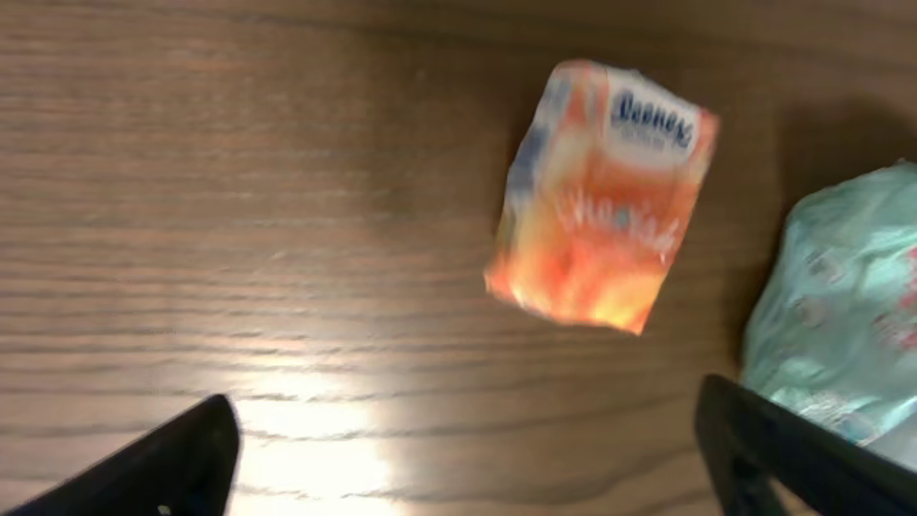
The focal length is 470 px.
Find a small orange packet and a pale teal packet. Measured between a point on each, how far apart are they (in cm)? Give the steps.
Small orange packet: at (602, 195), depth ≈ 13.7 cm
Pale teal packet: at (840, 316), depth ≈ 15.3 cm
Gap in the image plane ≈ 9.3 cm
Depth gap = 15.3 − 13.7 = 1.6 cm
Total distance = √(gap in the image plane² + depth gap²) = √(9.3² + 1.6²) = 9.4 cm
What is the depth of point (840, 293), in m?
0.152
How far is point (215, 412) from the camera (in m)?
0.088
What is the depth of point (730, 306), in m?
0.188
